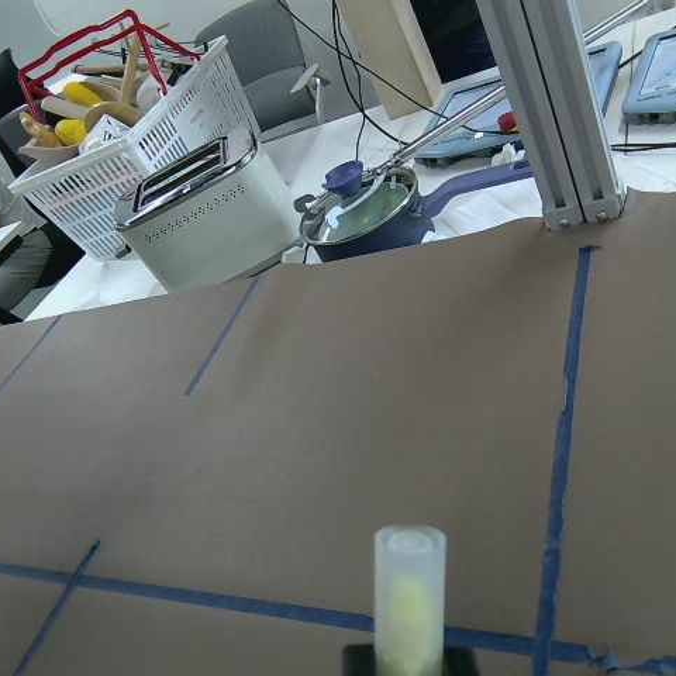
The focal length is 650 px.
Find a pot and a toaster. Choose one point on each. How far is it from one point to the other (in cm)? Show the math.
Pot: at (386, 217), depth ≈ 81.1 cm
Toaster: at (211, 218), depth ≈ 94.2 cm
Gap in the image plane ≈ 24.6 cm
Depth gap = 94.2 − 81.1 = 13.1 cm
Straight-line distance = √(gap in the image plane² + depth gap²) = √(24.6² + 13.1²) = 27.9 cm
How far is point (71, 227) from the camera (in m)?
1.28
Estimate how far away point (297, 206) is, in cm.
90.1
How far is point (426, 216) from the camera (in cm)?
80.9
